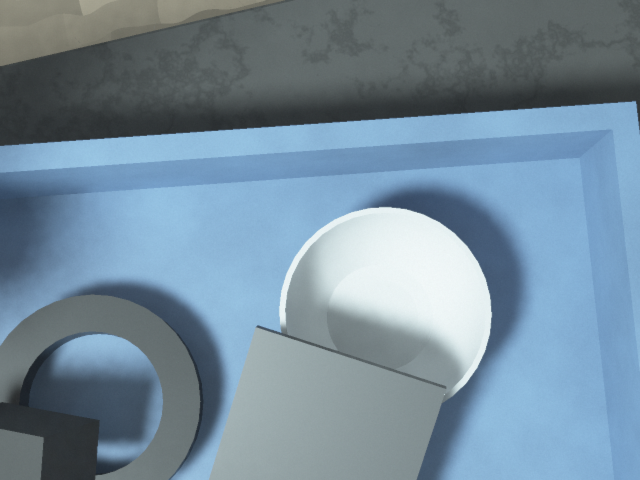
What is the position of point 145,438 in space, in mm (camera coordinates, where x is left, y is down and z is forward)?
(96, 109, 668)

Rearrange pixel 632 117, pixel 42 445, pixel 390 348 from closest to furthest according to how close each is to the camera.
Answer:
pixel 42 445
pixel 632 117
pixel 390 348

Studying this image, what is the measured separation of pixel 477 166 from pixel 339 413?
6.63 inches

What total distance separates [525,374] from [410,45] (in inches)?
7.84

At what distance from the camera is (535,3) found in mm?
711

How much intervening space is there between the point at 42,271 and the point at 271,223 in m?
0.130

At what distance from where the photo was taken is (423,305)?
0.678m

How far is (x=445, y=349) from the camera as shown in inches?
26.20

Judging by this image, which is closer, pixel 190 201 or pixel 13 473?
pixel 13 473

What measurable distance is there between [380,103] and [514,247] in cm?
11.2

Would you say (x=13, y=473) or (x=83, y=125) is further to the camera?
(x=83, y=125)

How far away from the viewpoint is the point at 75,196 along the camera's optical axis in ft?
2.250

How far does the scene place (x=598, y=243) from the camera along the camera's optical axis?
0.668 m

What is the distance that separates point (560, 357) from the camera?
680 mm

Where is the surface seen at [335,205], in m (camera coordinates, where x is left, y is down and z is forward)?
(-0.009, -0.019, 0.689)

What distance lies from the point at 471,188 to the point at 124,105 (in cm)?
20.3

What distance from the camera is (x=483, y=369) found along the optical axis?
2.225 ft

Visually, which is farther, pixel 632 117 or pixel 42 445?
pixel 632 117

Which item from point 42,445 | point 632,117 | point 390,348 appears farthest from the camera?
point 390,348

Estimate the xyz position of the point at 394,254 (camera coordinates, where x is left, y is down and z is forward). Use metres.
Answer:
(-0.041, 0.008, 0.676)

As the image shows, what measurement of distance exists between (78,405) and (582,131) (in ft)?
1.011

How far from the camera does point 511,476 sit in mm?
671

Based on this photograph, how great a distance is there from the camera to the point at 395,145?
0.623 meters
